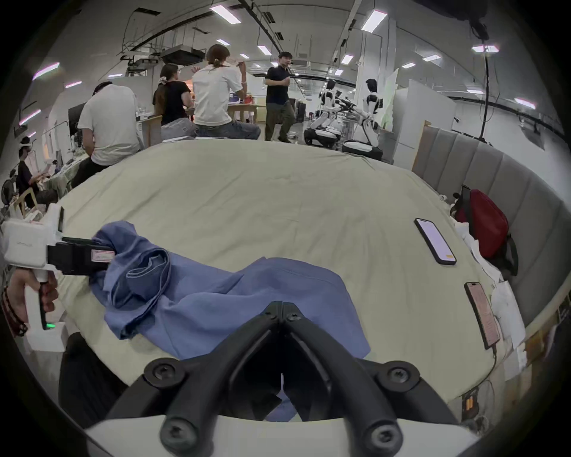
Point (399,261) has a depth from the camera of 26.4 cm.
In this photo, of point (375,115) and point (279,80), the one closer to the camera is point (279,80).
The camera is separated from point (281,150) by 77.8 cm.
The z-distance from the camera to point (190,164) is 54.4 cm.
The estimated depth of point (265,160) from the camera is 61.9 cm.
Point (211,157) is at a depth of 62.6 cm.
